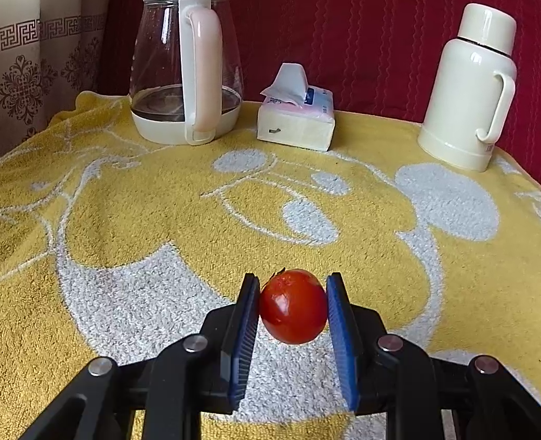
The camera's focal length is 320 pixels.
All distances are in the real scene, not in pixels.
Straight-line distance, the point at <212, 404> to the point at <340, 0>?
Approx. 974 millimeters
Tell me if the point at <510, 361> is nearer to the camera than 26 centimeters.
Yes
